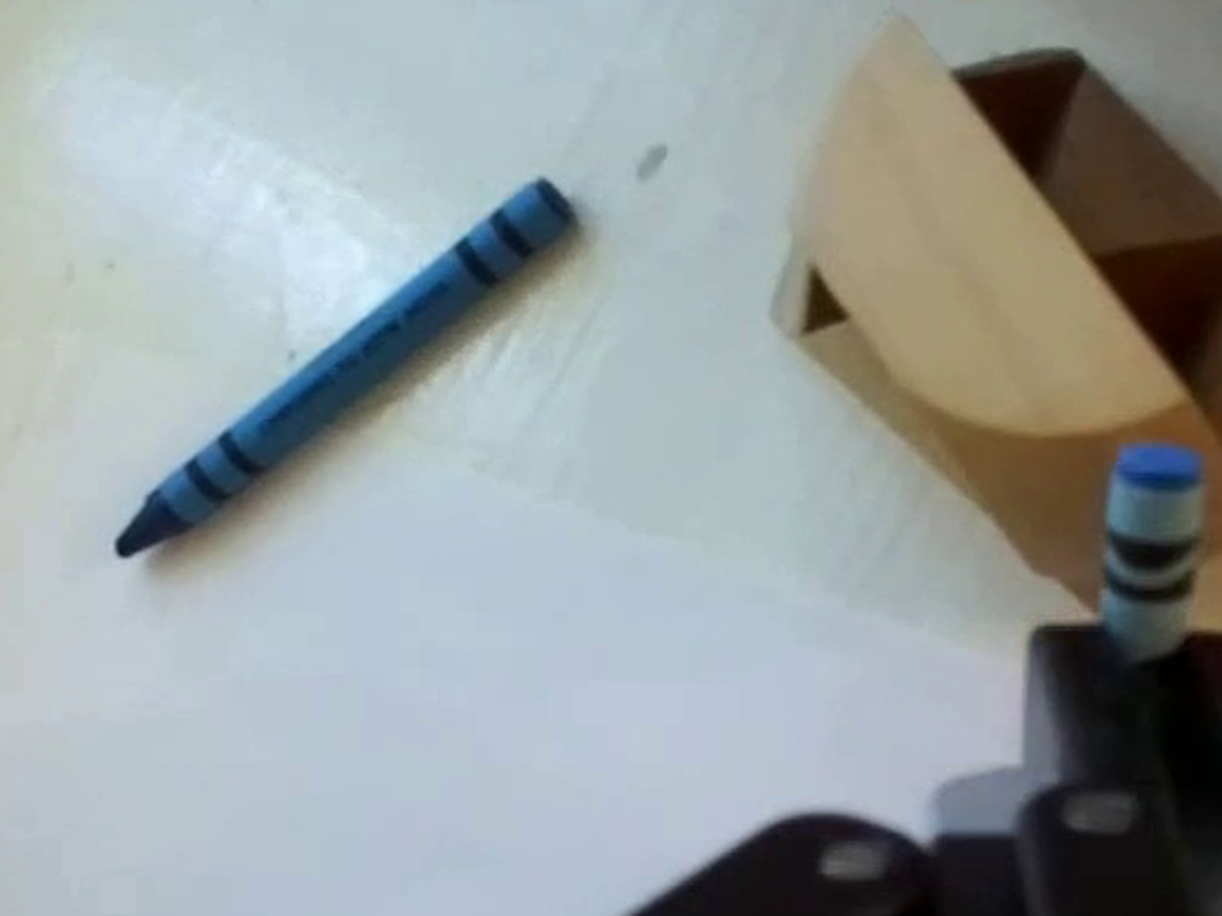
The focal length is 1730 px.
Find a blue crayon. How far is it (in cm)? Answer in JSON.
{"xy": [526, 222], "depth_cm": 24.3}
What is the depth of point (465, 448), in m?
0.247
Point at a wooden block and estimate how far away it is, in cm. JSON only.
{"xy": [1039, 293], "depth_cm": 17.5}
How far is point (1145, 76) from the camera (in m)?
0.223
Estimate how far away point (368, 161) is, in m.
0.262
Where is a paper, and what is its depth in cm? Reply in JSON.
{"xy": [328, 759], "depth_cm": 24.4}
